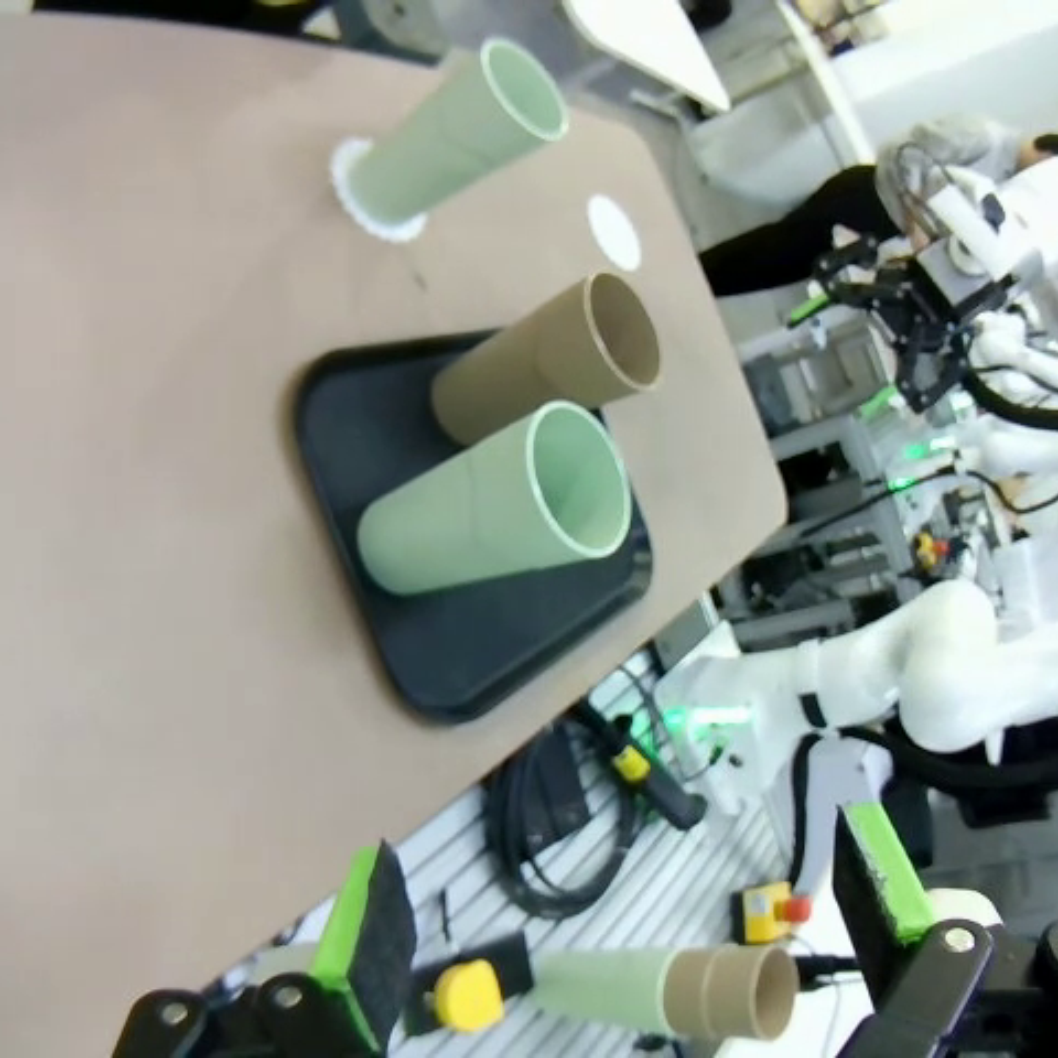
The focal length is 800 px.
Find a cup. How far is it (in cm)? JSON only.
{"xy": [587, 347], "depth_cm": 49.5}
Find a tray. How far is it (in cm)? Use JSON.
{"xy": [459, 649], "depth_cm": 54.9}
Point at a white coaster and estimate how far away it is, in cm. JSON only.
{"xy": [395, 232], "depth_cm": 59.7}
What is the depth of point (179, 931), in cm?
34.0
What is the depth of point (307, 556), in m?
0.47
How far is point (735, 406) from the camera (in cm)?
102.7
